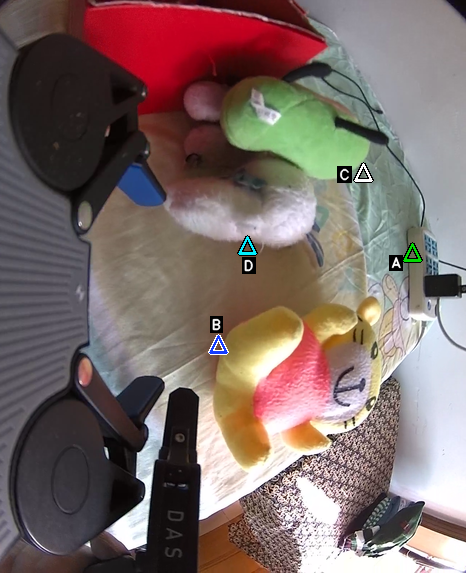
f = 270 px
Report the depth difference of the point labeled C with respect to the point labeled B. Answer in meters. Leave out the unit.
0.108
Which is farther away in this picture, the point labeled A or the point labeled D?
point labeled A
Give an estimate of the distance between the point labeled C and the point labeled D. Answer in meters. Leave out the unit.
0.252
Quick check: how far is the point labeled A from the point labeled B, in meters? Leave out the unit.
0.384
